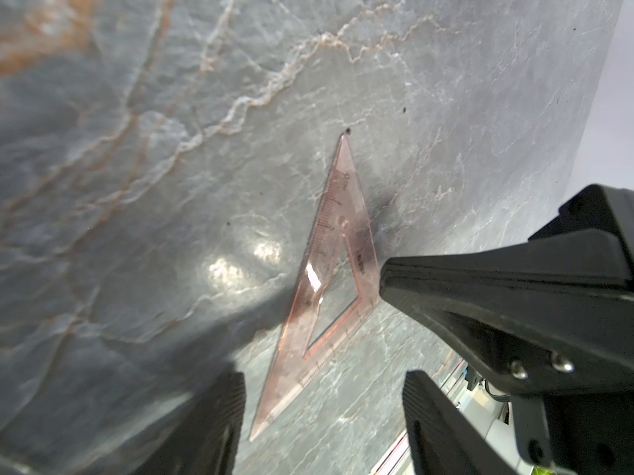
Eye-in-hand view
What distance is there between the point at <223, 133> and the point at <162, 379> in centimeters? 6.9
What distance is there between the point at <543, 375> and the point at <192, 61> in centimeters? 13.7
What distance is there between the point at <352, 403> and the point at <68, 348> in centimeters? 14.1
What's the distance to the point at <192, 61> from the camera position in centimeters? 6.3
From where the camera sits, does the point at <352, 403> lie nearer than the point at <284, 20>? No.
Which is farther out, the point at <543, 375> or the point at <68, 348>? point at <543, 375>
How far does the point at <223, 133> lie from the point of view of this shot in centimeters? 7.2
